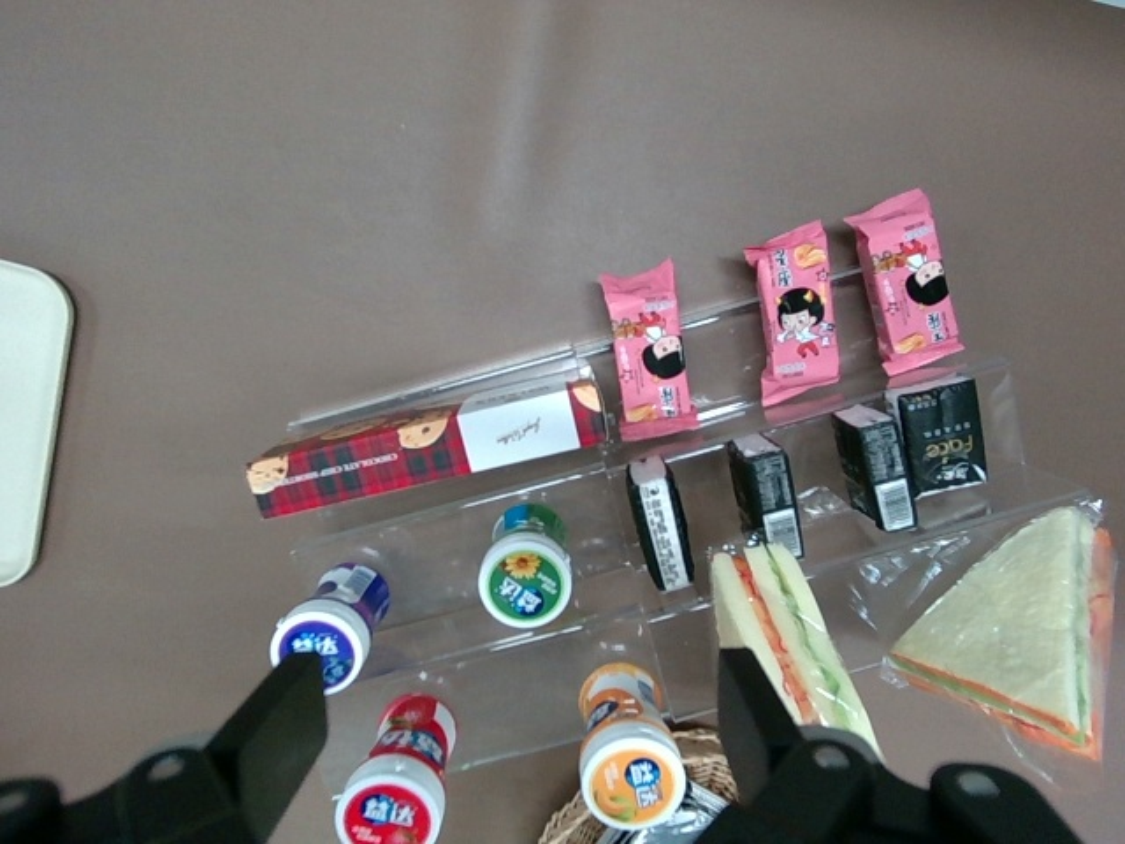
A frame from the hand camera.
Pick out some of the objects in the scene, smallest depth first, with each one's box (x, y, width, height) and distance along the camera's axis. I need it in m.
- white-capped bottle: [336, 695, 121, 149]; 0.351 m
- white-capped bottle: [580, 663, 107, 167]; 0.351 m
- wrapped triangle sandwich: [889, 506, 225, 252]; 0.363 m
- wrapped triangle sandwich: [712, 543, 167, 210]; 0.390 m
- small black box: [831, 404, 87, 127]; 0.415 m
- small black box: [626, 455, 68, 136]; 0.418 m
- small black box: [726, 434, 77, 125]; 0.418 m
- small black box: [886, 376, 102, 122]; 0.440 m
- red plaid cookie box: [246, 378, 360, 139]; 0.445 m
- pink snack packet: [846, 188, 117, 188]; 0.474 m
- pink snack packet: [744, 220, 96, 186]; 0.475 m
- pink snack packet: [599, 258, 99, 183]; 0.478 m
- white plastic tray: [0, 260, 72, 326]; 0.530 m
- wicker basket: [538, 728, 199, 116]; 0.550 m

